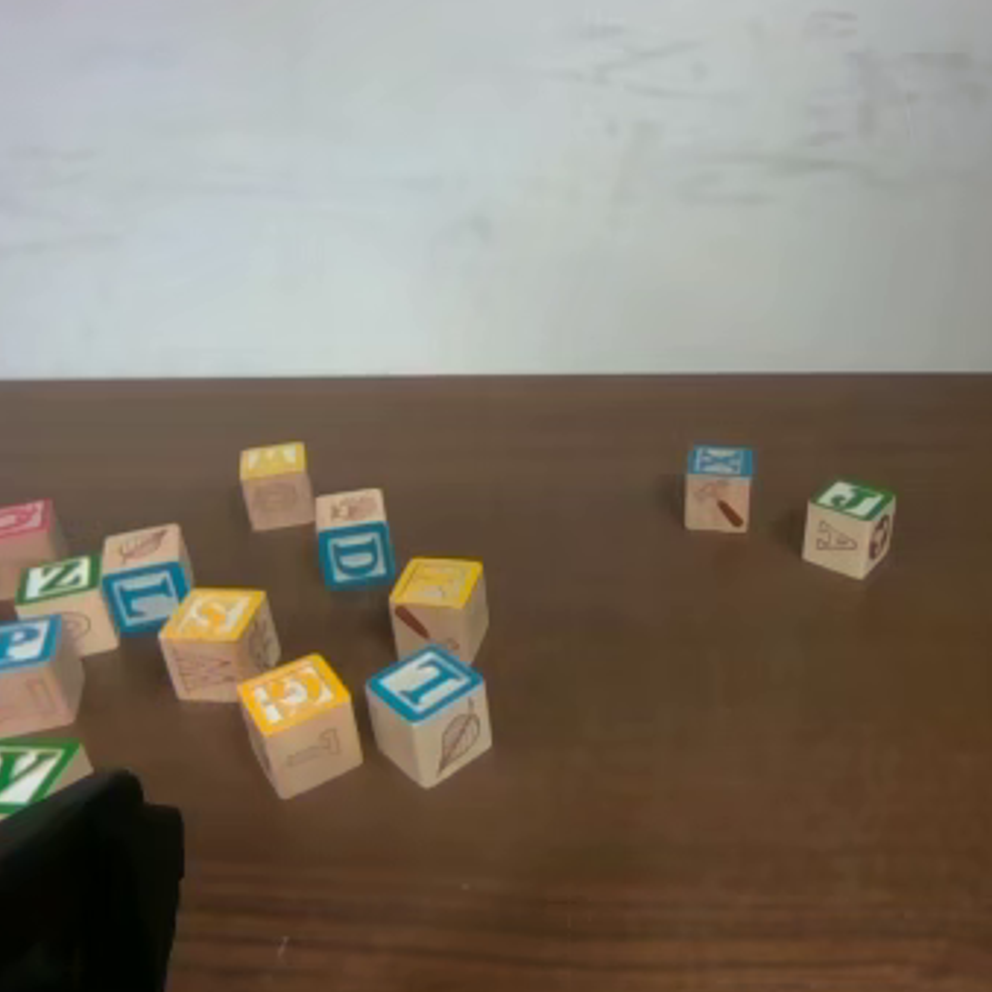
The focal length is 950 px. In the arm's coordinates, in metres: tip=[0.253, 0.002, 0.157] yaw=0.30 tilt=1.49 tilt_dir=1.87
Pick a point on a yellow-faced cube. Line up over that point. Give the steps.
Yellow-faced cube: pixel (218, 633)
Going straight down, the gripper lands: below the image
Offset right in the image ≈ -0.151 m
Offset up in the image ≈ 0.212 m
Image right, in the arm's axes = (cos(yaw), sin(yaw)) = (cos(0.30), sin(0.30)) = (0.955, 0.296)
Image up, in the arm's axes = (-sin(yaw), cos(yaw)) = (-0.296, 0.955)
Move = offset right × image right + offset up × image up = -0.151 × (0.955, 0.296) + 0.212 × (-0.296, 0.955) = (-0.207, 0.158) m
Goal = tip + move = (0.253, 0.002) + (-0.207, 0.158) = (0.046, 0.160) m
Length of the move = √((-0.207)² + 0.158²) = 0.260 m
Lined up already (within 0.02 m)? 0.260 ≥ 0.02, so no
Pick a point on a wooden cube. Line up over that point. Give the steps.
Wooden cube: pixel (431, 721)
Going straight down, the gripper lands: below the image
Offset right in the image ≈ -0.065 m
Offset up in the image ≈ 0.169 m
Image right, in the arm's axes = (cos(yaw), sin(yaw)) = (cos(0.30), sin(0.30)) = (0.955, 0.296)
Image up, in the arm's axes = (-sin(yaw), cos(yaw)) = (-0.296, 0.955)
Move = offset right × image right + offset up × image up = -0.065 × (0.955, 0.296) + 0.169 × (-0.296, 0.955) = (-0.112, 0.142) m
Goal = tip + move = (0.253, 0.002) + (-0.112, 0.142) = (0.141, 0.144) m
Length of the move = √((-0.112)² + 0.142²) = 0.181 m
Lined up already (within 0.02 m)? 0.181 ≥ 0.02, so no
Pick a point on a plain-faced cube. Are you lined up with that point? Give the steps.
Plain-faced cube: pixel (21, 665)
Going straight down, the gripper lands: below the image
Offset right in the image ≈ -0.217 m
Offset up in the image ≈ 0.196 m
Image right, in the arm's axes = (cos(yaw), sin(yaw)) = (cos(0.30), sin(0.30)) = (0.955, 0.296)
Image up, in the arm's axes = (-sin(yaw), cos(yaw)) = (-0.296, 0.955)
Move = offset right × image right + offset up × image up = -0.217 × (0.955, 0.296) + 0.196 × (-0.296, 0.955) = (-0.265, 0.123) m
Goal = tip + move = (0.253, 0.002) + (-0.265, 0.123) = (-0.012, 0.125) m
Length of the move = √((-0.265)² + 0.123²) = 0.292 m
Lined up (within 0.02 m)? 0.292 ≥ 0.02, so no
